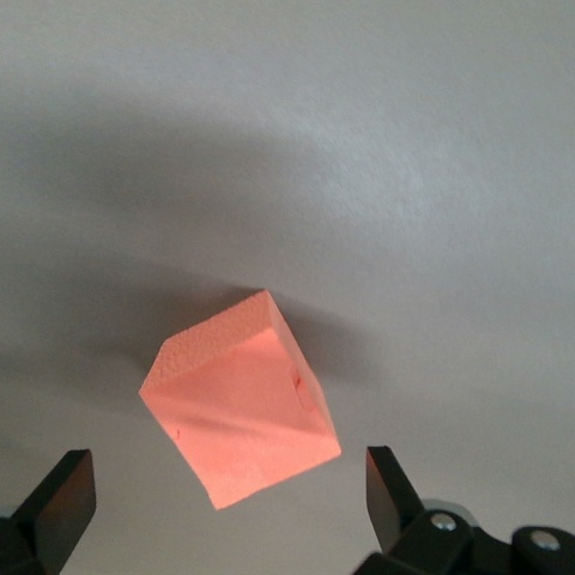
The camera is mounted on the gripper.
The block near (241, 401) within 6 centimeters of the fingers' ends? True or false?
true
